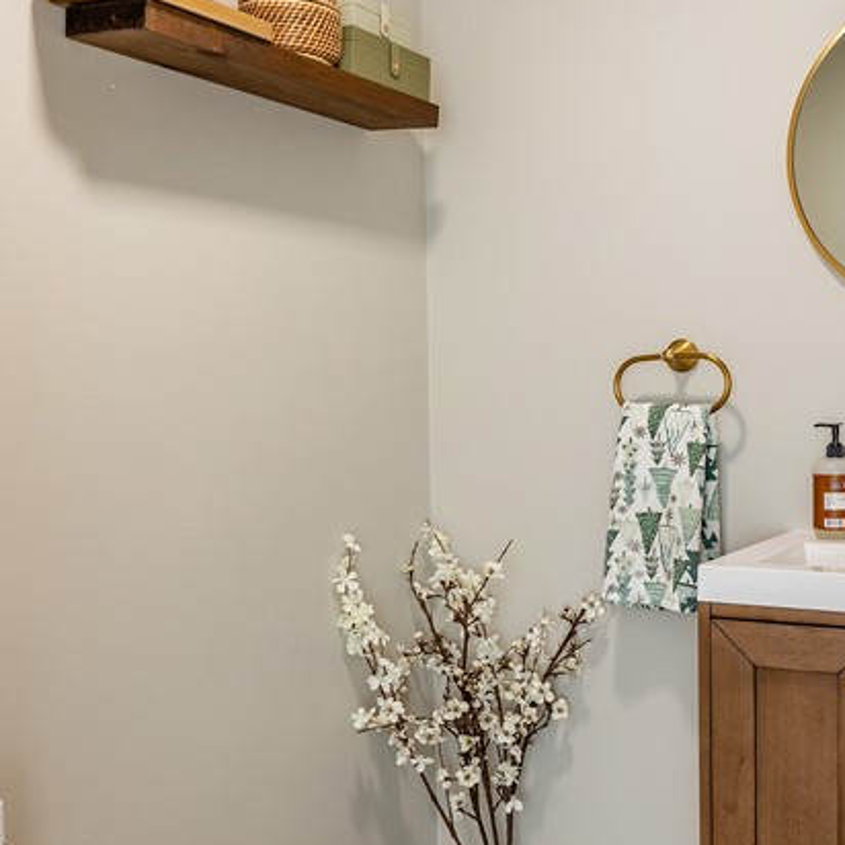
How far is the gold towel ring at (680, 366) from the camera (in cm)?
191.1
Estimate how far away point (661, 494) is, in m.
1.90
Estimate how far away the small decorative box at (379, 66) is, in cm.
186.4
